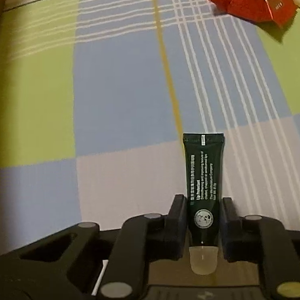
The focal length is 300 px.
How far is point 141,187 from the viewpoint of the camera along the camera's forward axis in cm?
18.2

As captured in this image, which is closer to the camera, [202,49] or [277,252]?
[277,252]

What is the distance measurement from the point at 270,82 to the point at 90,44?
14.2cm

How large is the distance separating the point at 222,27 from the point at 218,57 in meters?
0.031

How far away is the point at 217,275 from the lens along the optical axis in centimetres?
15.1

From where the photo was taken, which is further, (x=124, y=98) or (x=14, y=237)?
(x=124, y=98)

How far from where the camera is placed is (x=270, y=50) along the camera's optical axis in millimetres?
206

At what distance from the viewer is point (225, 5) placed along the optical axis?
0.215m

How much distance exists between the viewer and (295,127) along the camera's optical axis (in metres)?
0.181

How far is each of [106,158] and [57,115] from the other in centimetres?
5.1

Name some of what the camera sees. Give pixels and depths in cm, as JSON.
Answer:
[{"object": "dark green tube", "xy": [203, 185], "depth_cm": 15.9}]

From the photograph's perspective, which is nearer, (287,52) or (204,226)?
(204,226)

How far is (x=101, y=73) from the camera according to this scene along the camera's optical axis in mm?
216

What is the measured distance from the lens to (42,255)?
8.0cm

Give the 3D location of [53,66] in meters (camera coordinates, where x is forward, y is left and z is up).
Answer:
(0.225, 0.079, 0.064)

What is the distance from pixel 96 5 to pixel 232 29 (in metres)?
0.123

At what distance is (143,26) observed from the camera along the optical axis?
229 millimetres

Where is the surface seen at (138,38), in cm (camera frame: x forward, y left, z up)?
(22.4, 1.1, 8.6)
